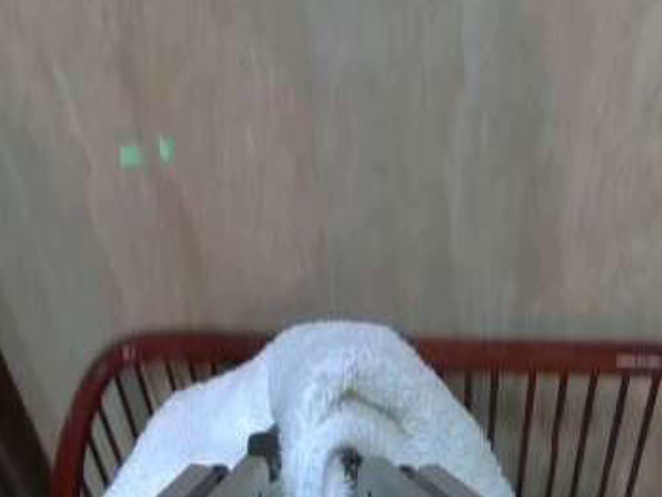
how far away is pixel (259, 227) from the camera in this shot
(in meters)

0.333 meters or so.

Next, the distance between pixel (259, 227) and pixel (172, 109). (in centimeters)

My estimate is 6.7 centimeters.

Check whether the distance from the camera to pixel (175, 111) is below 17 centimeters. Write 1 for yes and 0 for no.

0

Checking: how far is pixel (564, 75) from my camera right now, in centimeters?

29.4 centimeters or so.

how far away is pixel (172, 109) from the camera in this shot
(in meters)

Roughly 0.300 meters from the viewpoint.

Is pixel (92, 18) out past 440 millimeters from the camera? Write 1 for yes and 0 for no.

0

